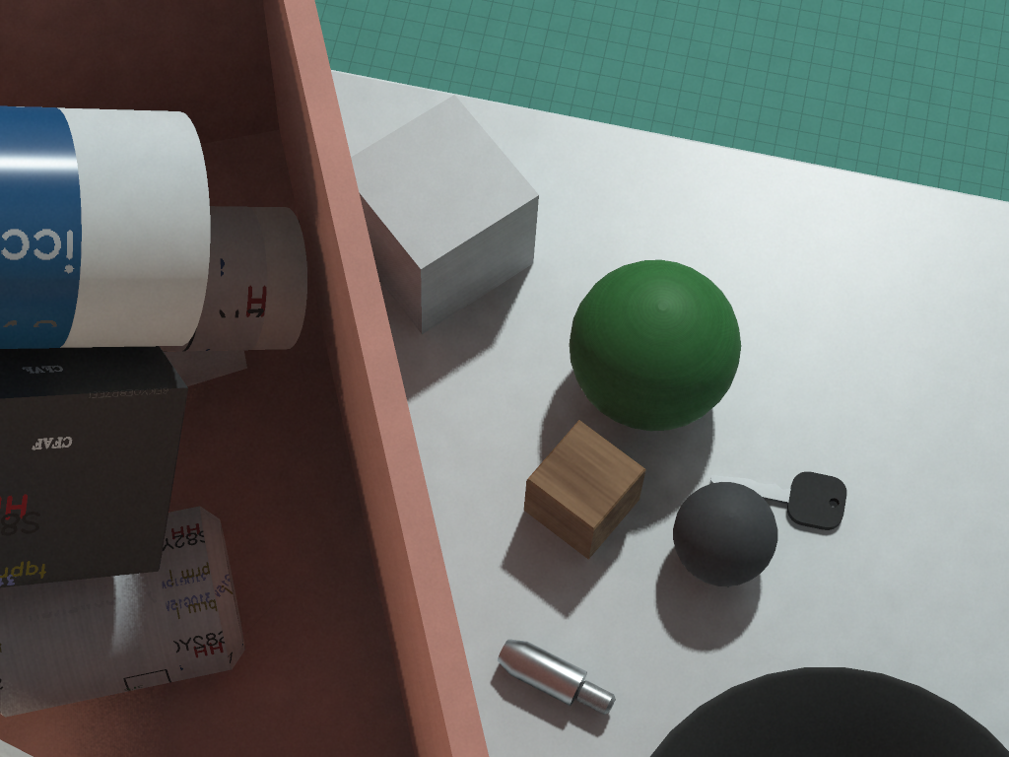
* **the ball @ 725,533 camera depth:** 31.7 inches.
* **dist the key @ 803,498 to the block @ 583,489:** 3.7 inches.
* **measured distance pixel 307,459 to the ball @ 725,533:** 6.6 inches.
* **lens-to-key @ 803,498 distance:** 33.4 inches.
